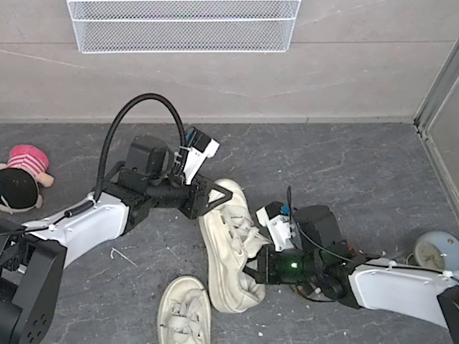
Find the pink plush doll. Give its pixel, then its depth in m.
(18, 182), 1.001 m
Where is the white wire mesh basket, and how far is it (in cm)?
(104, 17), 95.6 cm
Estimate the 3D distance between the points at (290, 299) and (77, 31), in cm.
66.7
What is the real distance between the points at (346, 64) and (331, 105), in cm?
14.6
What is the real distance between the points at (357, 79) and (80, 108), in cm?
70.8
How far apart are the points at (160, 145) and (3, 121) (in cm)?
65.5
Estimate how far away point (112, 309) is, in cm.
92.0
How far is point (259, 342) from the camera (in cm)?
87.8
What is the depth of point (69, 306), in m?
0.923
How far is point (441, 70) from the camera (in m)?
1.148
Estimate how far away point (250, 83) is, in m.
1.185
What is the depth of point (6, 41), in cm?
108.0
